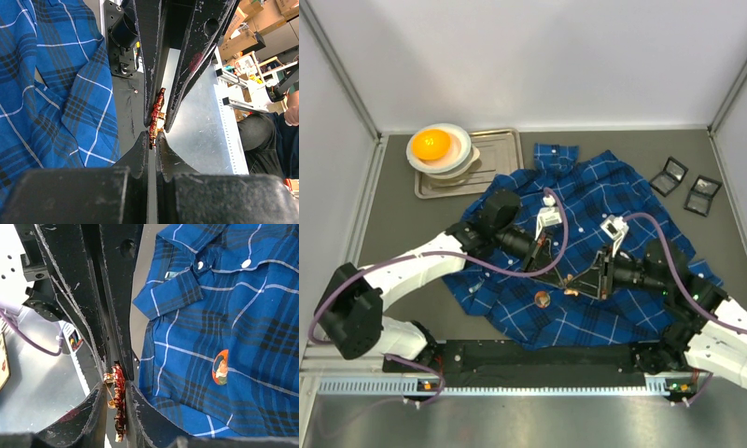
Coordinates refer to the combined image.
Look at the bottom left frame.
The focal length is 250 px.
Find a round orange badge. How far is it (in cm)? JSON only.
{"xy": [221, 367], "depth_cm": 30.5}
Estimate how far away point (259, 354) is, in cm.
25.5
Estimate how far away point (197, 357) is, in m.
0.337
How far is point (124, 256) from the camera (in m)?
0.122
